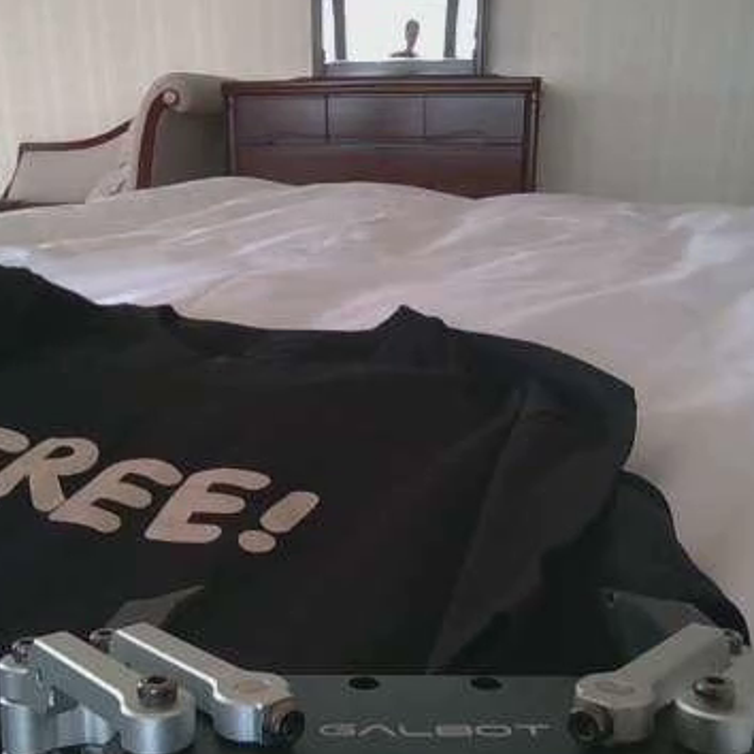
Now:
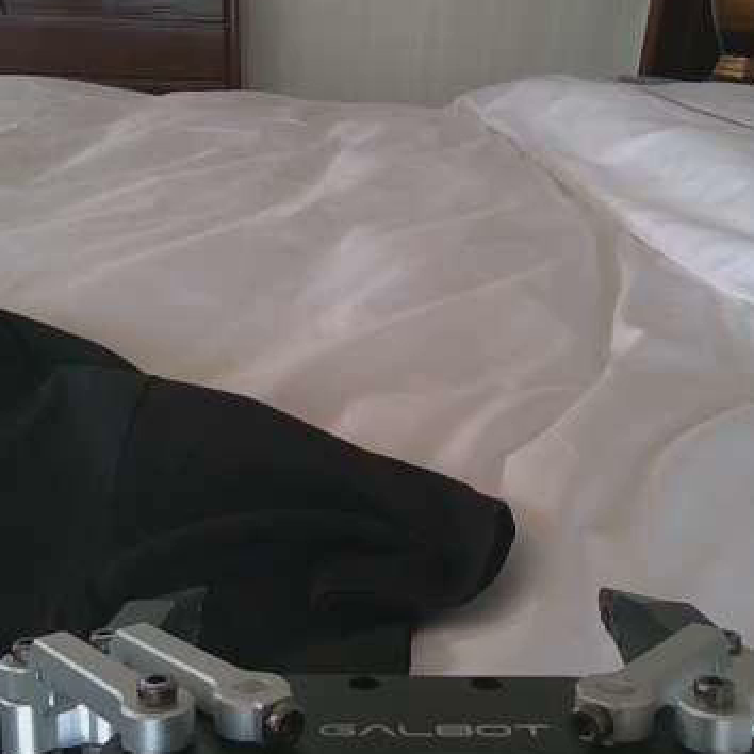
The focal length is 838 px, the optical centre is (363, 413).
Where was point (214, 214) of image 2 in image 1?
[598, 279]
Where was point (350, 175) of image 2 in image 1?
[720, 252]
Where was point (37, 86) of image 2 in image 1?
[385, 190]
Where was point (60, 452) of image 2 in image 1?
[559, 439]
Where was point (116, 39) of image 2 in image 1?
[423, 162]
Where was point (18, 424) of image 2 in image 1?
[506, 419]
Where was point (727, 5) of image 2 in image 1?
out of view
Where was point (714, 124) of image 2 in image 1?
out of view
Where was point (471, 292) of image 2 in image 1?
out of view
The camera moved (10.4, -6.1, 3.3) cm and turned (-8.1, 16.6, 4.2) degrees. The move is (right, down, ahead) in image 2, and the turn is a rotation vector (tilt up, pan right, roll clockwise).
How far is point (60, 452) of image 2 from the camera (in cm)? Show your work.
In image 1: (559, 439)
Lens distortion: small
With the camera's turn undone = (559, 439) rotated by (8.1, -16.6, -4.2) degrees = (310, 315)
Shift in x = 310 − 60 = 250 px
Pixels from centre = 310 − 363 = -53 px
Depth = (focal length × move right − pixels from centre × move ahead) ÷ shift = (838 × 10.4 − (-53) × 3.3) ÷ 250 = (8715.2 − (-174.9)) ÷ 250 = 8890.1 ÷ 250 = 35.6 cm
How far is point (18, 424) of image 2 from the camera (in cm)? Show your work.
In image 1: (506, 419)
Lens distortion: small
With the camera's turn undone = (506, 419) rotated by (8.1, -16.6, -4.2) degrees = (257, 298)
Shift in x = 257 − 18 = 239 px
Pixels from centre = 257 − 363 = -106 px
Depth = (focal length × move right − pixels from centre × move ahead) ÷ shift = (838 × 10.4 − (-106) × 3.3) ÷ 239 = (8715.2 − (-349.8)) ÷ 239 = 9065 ÷ 239 = 37.9 cm
